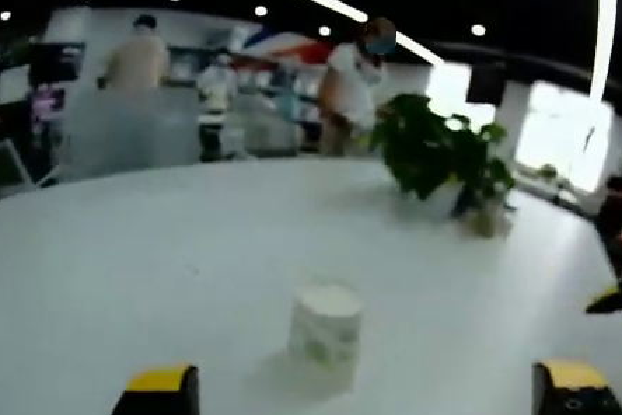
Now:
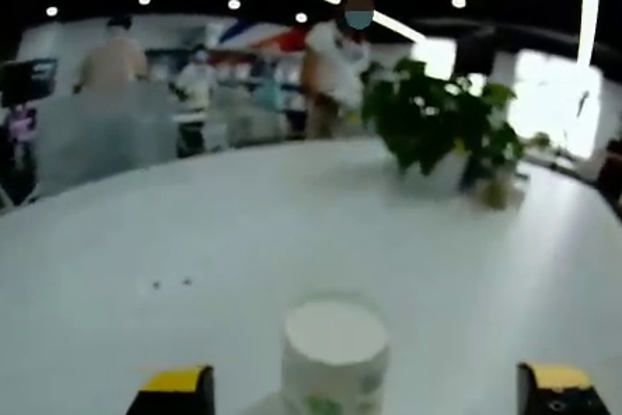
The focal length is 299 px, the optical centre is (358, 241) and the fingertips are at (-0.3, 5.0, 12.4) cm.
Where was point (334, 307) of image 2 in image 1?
[332, 290]
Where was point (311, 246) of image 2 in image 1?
[317, 253]
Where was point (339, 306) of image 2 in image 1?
[336, 290]
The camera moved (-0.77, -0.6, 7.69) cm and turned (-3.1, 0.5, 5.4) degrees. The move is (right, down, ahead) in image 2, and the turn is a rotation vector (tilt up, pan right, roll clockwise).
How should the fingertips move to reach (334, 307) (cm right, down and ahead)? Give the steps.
Match in image 1: (332, 290)
Lens distortion: small
With the camera's turn undone = (332, 290) rotated by (3.1, -0.5, -5.4) degrees = (334, 276)
Disparity in y = 276 - 307 = -31 px
Pixels from centre = 276 - 241 = 35 px
Depth = (focal length * move down - pixels from centre * move ahead) / disparity = (299 * (-0.6) - 35 * 7.69) / (-31) = (-179.4 - 269.15) / (-31) = -448.55 / (-31) = 14.5 cm
Right of the camera = (x - centre x) * depth / focal length = (334 - 358) * 14.5 / 299 = -1.2 cm
Down from the camera = (y - centre y) * depth / focal length = (307 - 241) * 14.5 / 299 = 3.2 cm
Offset = (right, down, depth) - fingertips = (-1.2, 3.2, 14.5) - (-0.3, 5.0, 12.4) = (-0.9, -1.8, 2.1) cm
Between the fingers? no
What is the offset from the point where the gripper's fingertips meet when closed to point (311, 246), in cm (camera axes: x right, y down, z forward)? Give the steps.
Match in image 1: (317, 253)
Lens distortion: small
With the camera's turn undone = (317, 253) rotated by (3.1, -0.5, -5.4) degrees = (315, 241)
Disparity in y = 241 - 246 = -5 px, too small to triangulate
Estimated depth ~ 37.8 cm
Right of the camera = (x - centre x) * depth / focal length = (311 - 358) * 37.8 / 299 = -5.9 cm
Down from the camera = (y - centre y) * depth / focal length = (246 - 241) * 37.8 / 299 = 0.6 cm
Offset = (right, down, depth) - fingertips = (-5.9, 0.6, 37.8) - (-0.3, 5.0, 12.4) = (-5.6, -4.4, 25.4) cm
Between the fingers? no
